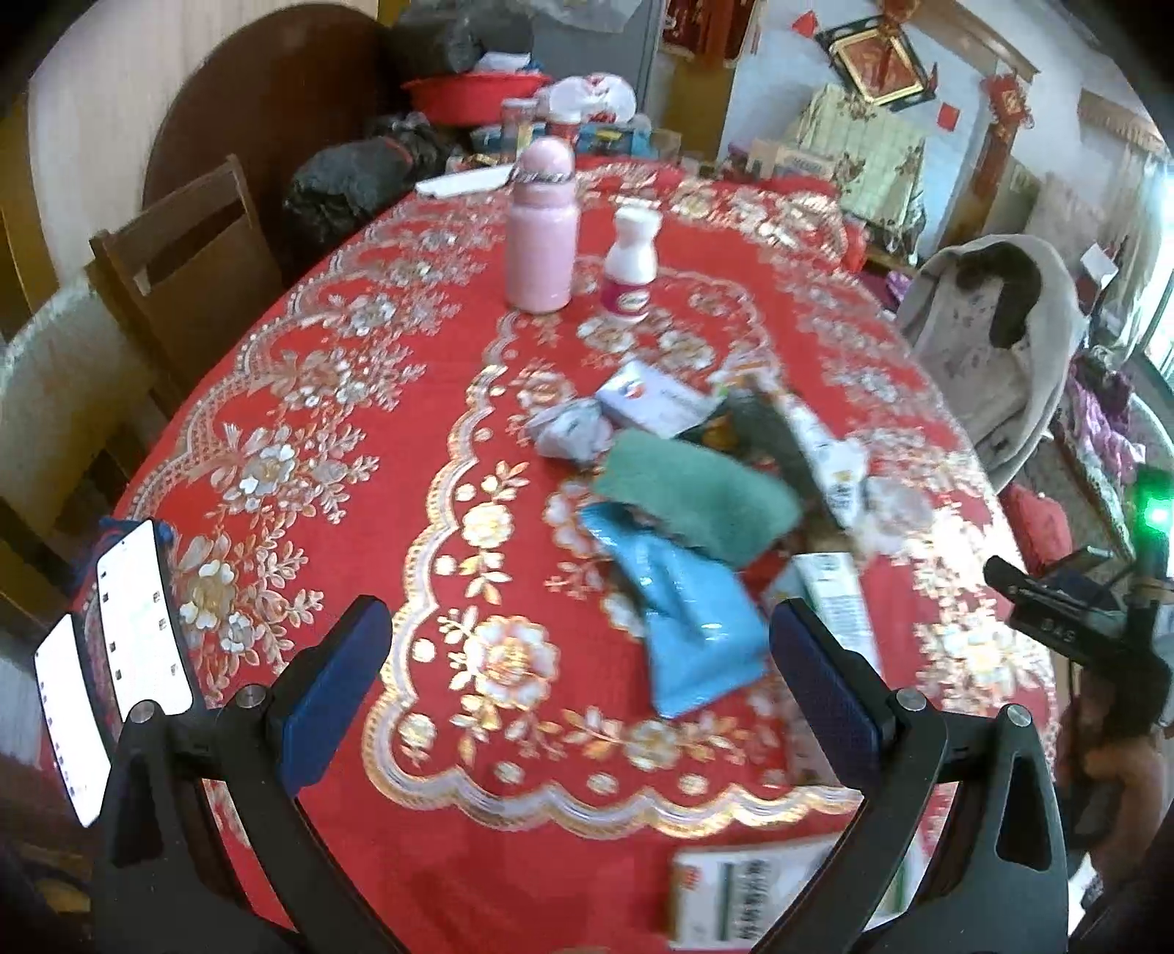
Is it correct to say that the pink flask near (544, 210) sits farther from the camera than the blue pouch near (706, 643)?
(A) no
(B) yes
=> (B) yes
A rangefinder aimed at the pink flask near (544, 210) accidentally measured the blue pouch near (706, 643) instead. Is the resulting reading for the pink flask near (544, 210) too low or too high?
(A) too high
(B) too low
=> (B) too low
